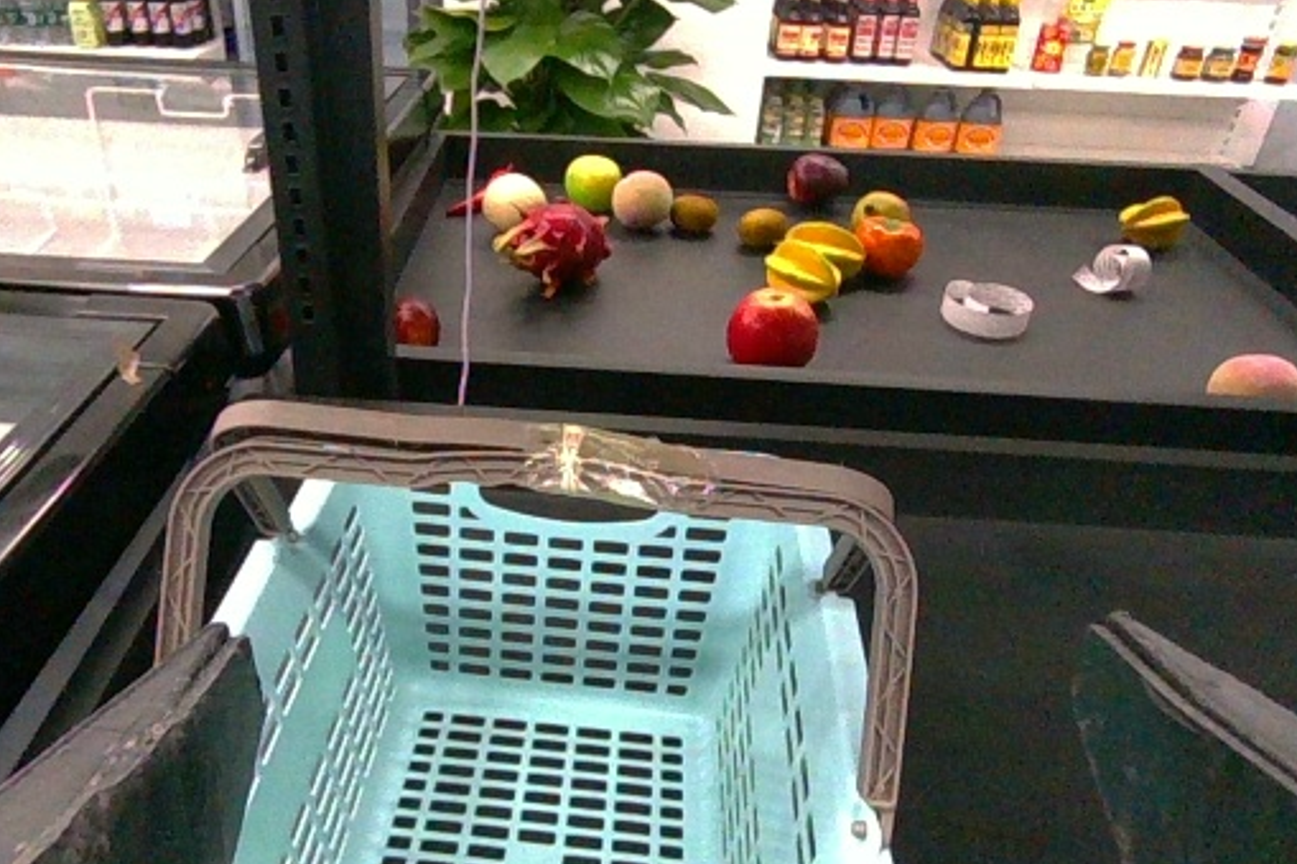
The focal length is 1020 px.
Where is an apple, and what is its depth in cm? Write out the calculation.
Position in the image: (773, 330)
Edges: (727, 327), (819, 327)
Size in the image = 819 − 727 = 92 px
Real size ≈ 9.8 cm
Distance from the camera = focal length × real size / size in the image = 1020 × 9.8 / 92 = 108.7 cm
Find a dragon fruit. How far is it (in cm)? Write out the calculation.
Position in the image: (556, 240)
Edges: (527, 217), (593, 276)
Size in the image = √((593 − 527)² + (276 − 217)²) = 89 px
Real size ≈ 11.1 cm
Distance from the camera = focal length × real size / size in the image = 1020 × 11.1 / 89 = 127.2 cm
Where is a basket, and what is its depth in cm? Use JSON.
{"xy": [556, 819], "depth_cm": 60.3}
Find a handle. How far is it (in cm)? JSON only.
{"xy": [263, 442], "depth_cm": 37.9}
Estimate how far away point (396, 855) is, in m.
0.574
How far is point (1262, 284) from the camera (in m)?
1.404
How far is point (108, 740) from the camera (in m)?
0.078
